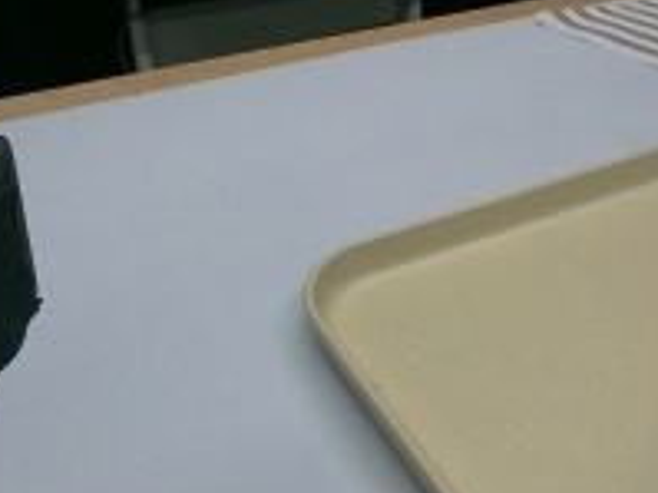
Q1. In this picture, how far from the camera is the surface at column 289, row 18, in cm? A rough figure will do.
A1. 176 centimeters

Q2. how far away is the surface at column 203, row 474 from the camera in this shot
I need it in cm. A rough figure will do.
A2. 21 centimeters

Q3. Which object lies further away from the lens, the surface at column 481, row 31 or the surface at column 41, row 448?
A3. the surface at column 481, row 31

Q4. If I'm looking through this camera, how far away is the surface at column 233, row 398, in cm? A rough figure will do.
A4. 23 centimeters

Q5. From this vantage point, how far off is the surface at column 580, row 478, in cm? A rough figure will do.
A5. 20 centimeters

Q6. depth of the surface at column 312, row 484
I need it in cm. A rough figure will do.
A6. 20 centimeters

